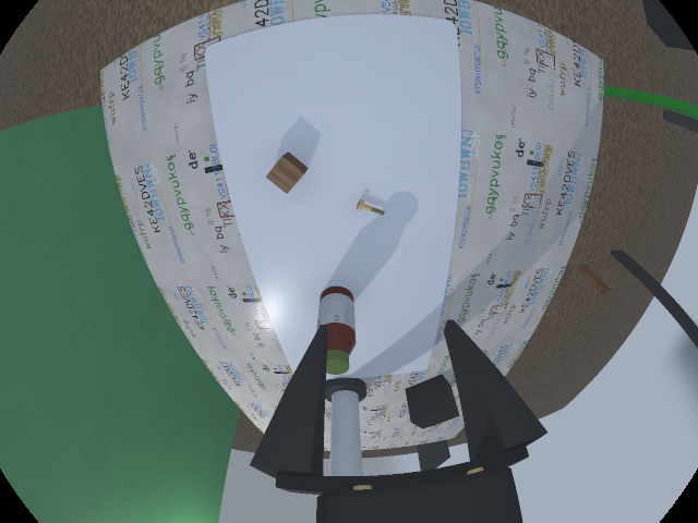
range to the block at pixel (287, 172): 8.8 in
the bolt at pixel (368, 207) depth (from camera): 10.4 in
distance camera to the box at pixel (431, 402): 17.1 in
